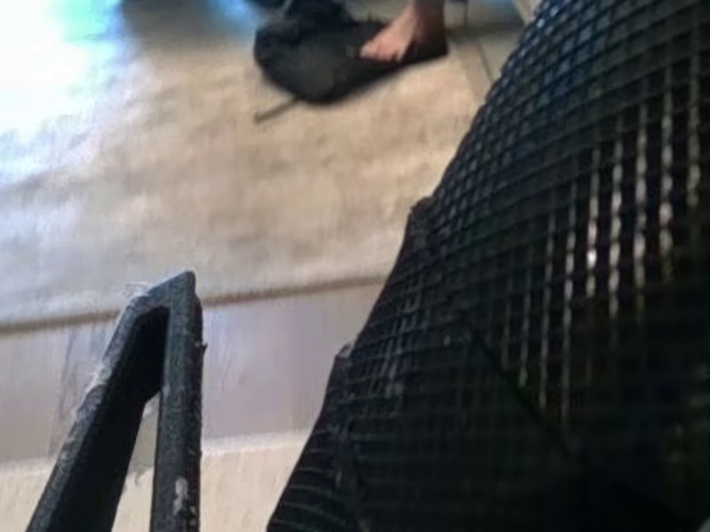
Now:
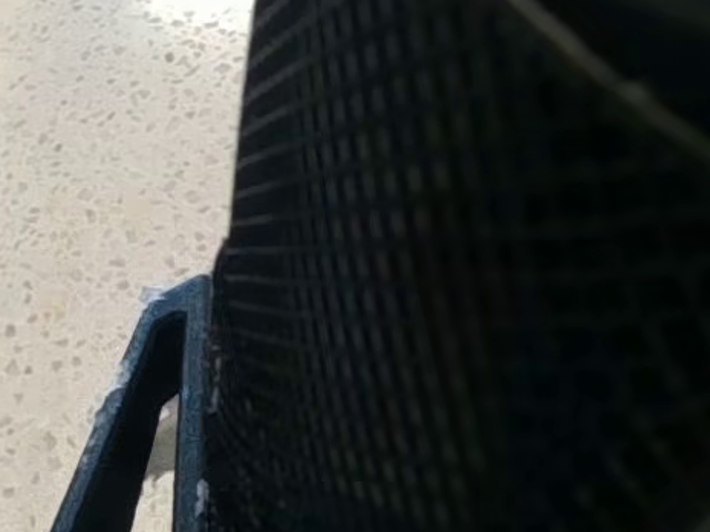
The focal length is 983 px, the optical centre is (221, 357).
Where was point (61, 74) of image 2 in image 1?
out of view
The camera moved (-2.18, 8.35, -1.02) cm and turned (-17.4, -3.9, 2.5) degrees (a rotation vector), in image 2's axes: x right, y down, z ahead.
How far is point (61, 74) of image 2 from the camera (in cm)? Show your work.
Match in image 1: out of view, so can't triangulate
Depth by eye ≈ 33.7 cm
